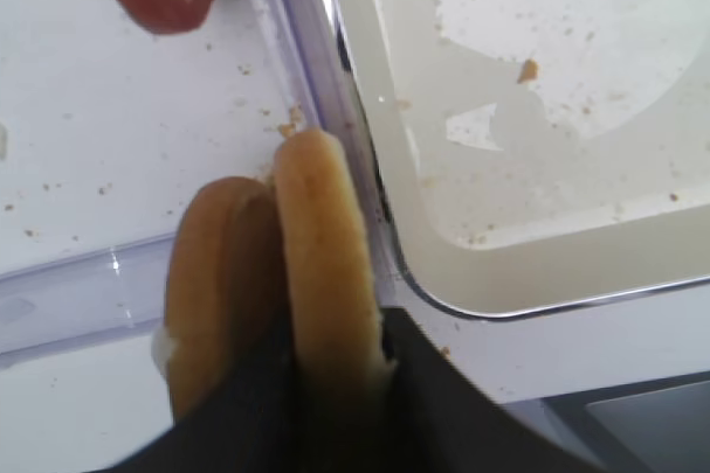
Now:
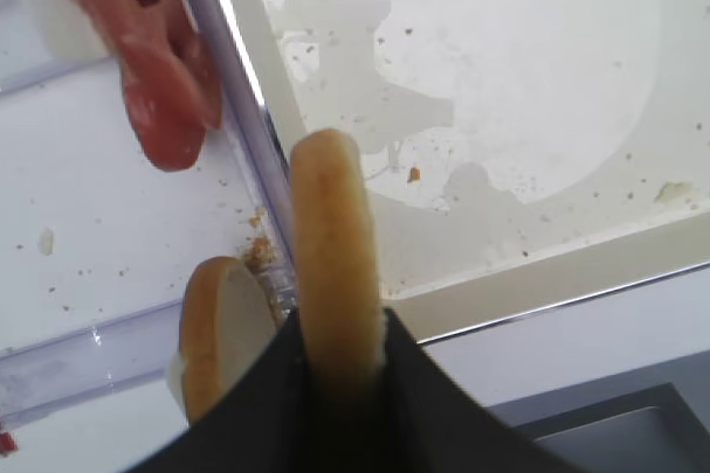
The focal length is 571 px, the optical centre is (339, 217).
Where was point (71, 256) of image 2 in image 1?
[32, 164]
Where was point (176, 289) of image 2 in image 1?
[174, 217]
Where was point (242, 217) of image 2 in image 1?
[270, 123]
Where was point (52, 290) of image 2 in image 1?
[8, 208]
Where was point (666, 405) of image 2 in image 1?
out of view
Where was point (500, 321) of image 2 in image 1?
[634, 293]
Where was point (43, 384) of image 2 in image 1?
[5, 328]
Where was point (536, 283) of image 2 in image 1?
[688, 240]
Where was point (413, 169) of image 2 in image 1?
[528, 63]
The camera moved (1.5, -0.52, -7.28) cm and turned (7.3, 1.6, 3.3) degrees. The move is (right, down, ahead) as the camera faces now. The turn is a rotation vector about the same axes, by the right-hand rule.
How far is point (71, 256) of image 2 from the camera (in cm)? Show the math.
Match in image 1: (32, 164)
Lens distortion: small
With the camera's turn undone = (32, 164) rotated by (-7.3, -1.6, -3.3) degrees = (11, 255)
Shift in x = 11 - 71 = -60 px
Pixels from centre = 11 - 339 = -328 px
Depth = (focal length * move right - pixels from centre * move ahead) / shift = (571 * 1.5 - (-328) * (-7.28)) / (-60) = (856.5 - 2387.84) / (-60) = -1531.34 / (-60) = 25.5 cm
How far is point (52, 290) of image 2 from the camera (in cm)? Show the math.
Match in image 1: (8, 208)
Lens distortion: small
With the camera's turn undone = (8, 208) rotated by (-7.3, -1.6, -3.3) degrees = (-14, 302)
Shift in x = -14 - 52 = -66 px
Pixels from centre = -14 - 339 = -353 px
Depth = (focal length * move right - pixels from centre * move ahead) / shift = (571 * 1.5 - (-353) * (-7.28)) / (-66) = (856.5 - 2569.84) / (-66) = -1713.34 / (-66) = 26.0 cm
